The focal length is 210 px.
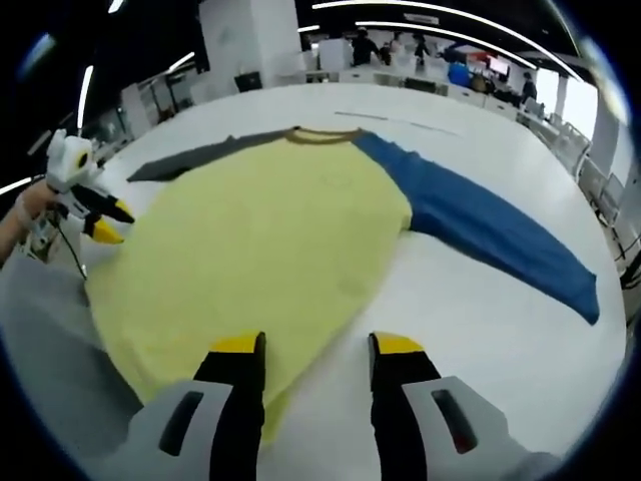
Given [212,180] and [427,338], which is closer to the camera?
[427,338]

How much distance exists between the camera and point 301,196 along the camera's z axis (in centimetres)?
21.2

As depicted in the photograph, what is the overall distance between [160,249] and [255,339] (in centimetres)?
17.1

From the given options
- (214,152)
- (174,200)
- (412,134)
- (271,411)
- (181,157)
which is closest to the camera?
(271,411)

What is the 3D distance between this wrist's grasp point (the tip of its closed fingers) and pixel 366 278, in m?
0.041

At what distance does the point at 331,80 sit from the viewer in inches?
88.59

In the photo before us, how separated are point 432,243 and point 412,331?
0.258 feet

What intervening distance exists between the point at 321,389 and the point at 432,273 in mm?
110

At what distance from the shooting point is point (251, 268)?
0.160 meters

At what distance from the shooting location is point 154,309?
0.139 metres

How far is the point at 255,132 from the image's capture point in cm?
38.8

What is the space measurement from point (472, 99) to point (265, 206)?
231.2cm

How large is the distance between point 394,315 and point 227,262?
134 mm

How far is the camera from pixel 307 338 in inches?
4.72

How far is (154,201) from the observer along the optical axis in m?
0.259

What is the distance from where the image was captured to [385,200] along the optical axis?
0.192 m

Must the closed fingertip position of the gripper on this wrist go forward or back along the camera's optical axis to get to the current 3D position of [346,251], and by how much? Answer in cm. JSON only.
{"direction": "forward", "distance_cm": 3.3}

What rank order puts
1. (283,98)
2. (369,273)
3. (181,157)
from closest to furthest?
1. (369,273)
2. (181,157)
3. (283,98)

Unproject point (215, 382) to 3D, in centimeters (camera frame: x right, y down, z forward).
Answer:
(-3.9, 5.5, 6.2)

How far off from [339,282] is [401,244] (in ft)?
0.199

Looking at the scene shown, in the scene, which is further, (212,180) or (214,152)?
(214,152)

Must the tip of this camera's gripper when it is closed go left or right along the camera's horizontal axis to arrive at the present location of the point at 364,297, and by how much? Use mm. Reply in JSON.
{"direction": "right", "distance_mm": 20}

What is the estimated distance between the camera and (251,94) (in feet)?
2.996

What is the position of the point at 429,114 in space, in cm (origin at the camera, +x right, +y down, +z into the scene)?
(28.7, -32.2, 41.6)

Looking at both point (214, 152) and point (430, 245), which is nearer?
point (430, 245)

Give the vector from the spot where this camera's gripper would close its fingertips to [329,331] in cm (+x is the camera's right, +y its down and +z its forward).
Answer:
(-0.4, 0.0, -0.6)

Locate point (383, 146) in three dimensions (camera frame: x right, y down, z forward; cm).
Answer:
(9.6, -13.6, 27.5)
